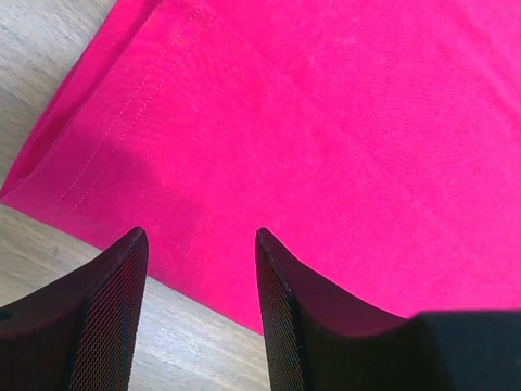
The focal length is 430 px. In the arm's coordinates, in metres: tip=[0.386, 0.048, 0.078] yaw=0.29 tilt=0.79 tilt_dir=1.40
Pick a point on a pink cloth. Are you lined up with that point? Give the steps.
Pink cloth: at (340, 84)
Spot straight below the gripper: (152, 203)
Offset right in the image ~ 0.107 m
Offset up in the image ~ 0.057 m
Image right, in the arm's axes = (cos(yaw), sin(yaw)) = (cos(0.29), sin(0.29)) = (0.958, 0.286)
Image up, in the arm's axes = (-sin(yaw), cos(yaw)) = (-0.286, 0.958)
Move = offset right * image right + offset up * image up = 0.107 * (0.958, 0.286) + 0.057 * (-0.286, 0.958) = (0.086, 0.085) m
New position = tip + move = (0.386, 0.048) + (0.086, 0.085) = (0.472, 0.133) m
Distance to move = sqrt(0.086**2 + 0.085**2) = 0.121 m
Lined up (within 0.02 m)? 0.121 >= 0.02, so no
